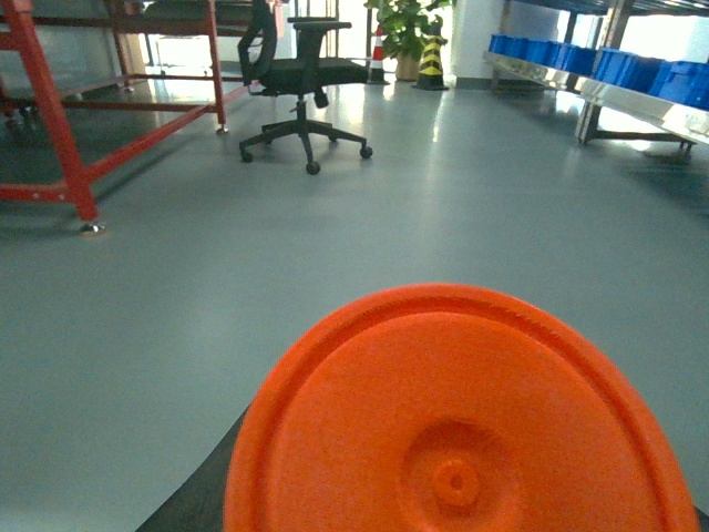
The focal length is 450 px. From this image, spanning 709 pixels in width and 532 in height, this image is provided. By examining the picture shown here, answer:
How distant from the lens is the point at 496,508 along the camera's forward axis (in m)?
0.080

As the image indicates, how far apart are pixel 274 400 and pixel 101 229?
164.3cm

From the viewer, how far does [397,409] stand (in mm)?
85

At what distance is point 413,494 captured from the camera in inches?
3.19

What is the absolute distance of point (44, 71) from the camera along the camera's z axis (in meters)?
1.222

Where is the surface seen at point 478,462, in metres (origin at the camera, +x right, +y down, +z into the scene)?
(0.022, 0.035, 0.084)

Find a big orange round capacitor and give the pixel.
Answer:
(465, 377)

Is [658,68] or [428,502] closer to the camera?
[428,502]

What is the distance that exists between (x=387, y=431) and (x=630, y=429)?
0.140 ft

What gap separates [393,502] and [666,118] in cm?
214.9

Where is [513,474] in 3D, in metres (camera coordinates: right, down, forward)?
(0.028, 0.037, 0.082)

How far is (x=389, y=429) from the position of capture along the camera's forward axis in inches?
3.30

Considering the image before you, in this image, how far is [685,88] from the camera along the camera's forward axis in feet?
5.528

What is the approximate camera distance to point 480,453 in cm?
8.4

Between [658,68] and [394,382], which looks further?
[658,68]

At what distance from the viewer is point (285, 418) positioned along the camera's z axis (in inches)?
3.31

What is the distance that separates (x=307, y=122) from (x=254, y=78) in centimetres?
33.2
